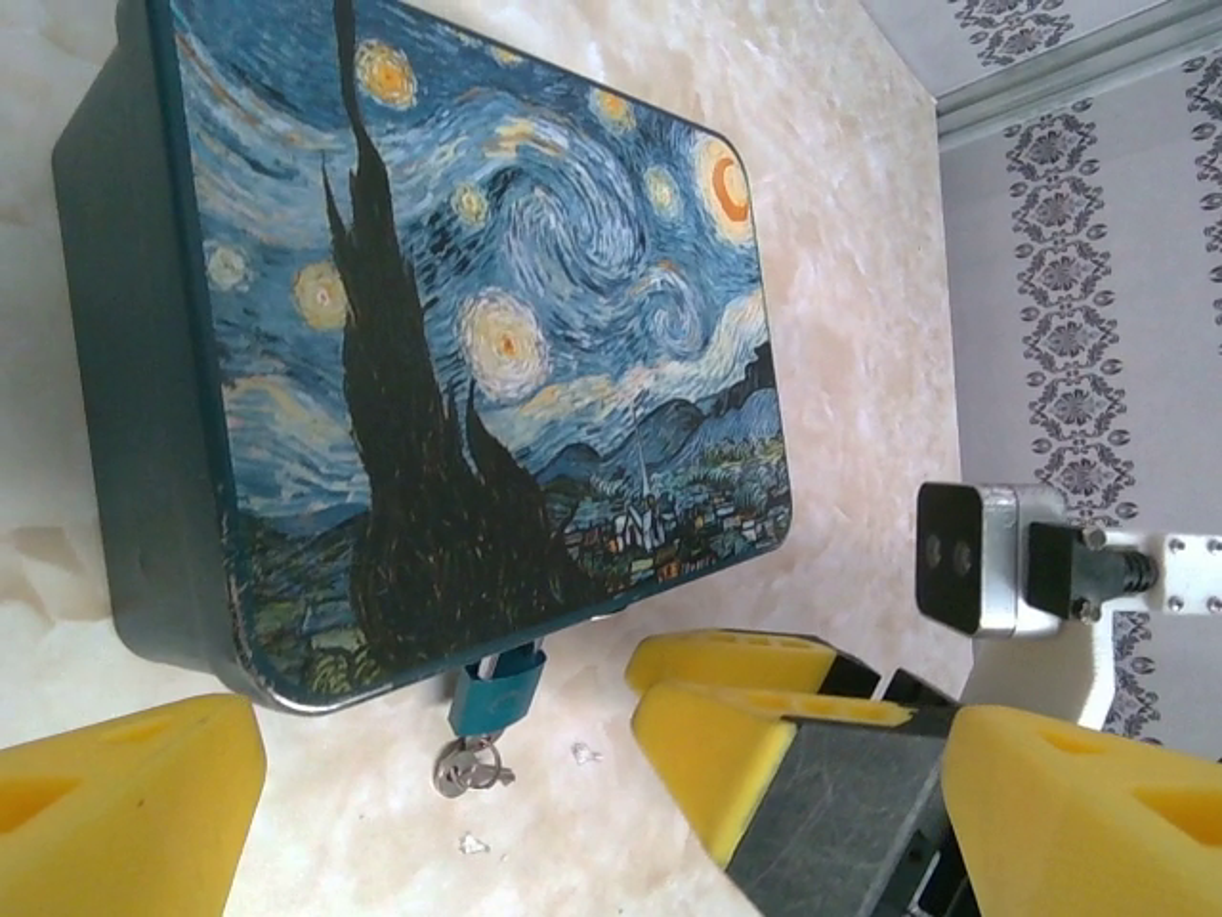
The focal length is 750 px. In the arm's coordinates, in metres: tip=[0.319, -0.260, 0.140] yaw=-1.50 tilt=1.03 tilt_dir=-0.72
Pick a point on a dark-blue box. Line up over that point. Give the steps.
Dark-blue box: at (426, 352)
Where the gripper would land: (373, 704)
Error right in the picture ≈ 0.007 m
Error up in the picture ≈ 0.064 m
Picture right, in the arm's axes = (cos(yaw), sin(yaw)) = (cos(-1.50), sin(-1.50)) = (0.071, -0.997)
Picture up, in the arm's axes = (-sin(yaw), cos(yaw)) = (0.997, 0.071)
Move = error right * picture right + error up * picture up = 0.007 * (0.071, -0.997) + 0.064 * (0.997, 0.071) = (0.064, -0.002) m
Goal = tip + move = (0.319, -0.260) + (0.064, -0.002) = (0.383, -0.262) m
Distance to move = sqrt(0.064^2 + (-0.002)^2) = 0.064 m
Lined up already (within 0.02 m)? 0.064 >= 0.02, so no
